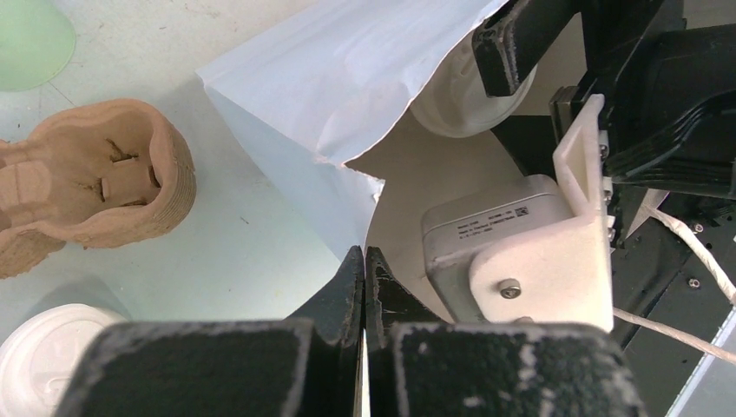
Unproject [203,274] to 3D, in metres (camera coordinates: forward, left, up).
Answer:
(0.335, 0.150, -0.058)

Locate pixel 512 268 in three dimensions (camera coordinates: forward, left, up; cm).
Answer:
(9.6, -3.7, -1.5)

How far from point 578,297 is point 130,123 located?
0.33 m

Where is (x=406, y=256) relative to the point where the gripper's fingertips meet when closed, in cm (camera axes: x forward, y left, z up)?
(19.9, -3.6, -2.6)

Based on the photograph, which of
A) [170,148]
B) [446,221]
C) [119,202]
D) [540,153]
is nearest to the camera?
[446,221]

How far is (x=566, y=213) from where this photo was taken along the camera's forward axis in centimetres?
9.3

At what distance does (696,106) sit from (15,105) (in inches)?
20.39

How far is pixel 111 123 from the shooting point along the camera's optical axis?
29.1 centimetres

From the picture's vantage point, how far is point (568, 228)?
8.9 centimetres

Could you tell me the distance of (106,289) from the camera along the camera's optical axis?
326mm

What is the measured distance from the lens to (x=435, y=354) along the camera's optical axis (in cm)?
3.2

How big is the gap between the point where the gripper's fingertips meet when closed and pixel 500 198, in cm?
6.1

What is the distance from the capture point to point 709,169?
0.385 ft

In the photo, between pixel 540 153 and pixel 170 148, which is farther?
pixel 170 148

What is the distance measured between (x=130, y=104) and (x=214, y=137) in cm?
8.7

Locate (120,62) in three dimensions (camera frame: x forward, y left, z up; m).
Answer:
(0.383, 0.259, 0.153)

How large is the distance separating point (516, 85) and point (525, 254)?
56 mm

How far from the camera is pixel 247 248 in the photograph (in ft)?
1.13

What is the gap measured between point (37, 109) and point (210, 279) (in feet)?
0.81

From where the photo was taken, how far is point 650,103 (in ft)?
0.39

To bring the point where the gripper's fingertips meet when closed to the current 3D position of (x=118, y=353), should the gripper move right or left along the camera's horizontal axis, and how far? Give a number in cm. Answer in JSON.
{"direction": "left", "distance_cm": 2.0}

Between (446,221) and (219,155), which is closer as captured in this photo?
(446,221)

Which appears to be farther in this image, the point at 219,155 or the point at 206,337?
the point at 219,155

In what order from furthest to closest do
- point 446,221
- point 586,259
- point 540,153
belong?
point 540,153
point 446,221
point 586,259

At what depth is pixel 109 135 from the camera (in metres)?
0.30

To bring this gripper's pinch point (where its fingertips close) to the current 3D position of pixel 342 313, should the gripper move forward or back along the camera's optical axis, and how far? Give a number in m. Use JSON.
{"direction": "back", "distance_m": 0.067}

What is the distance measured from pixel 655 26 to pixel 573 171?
6.8cm
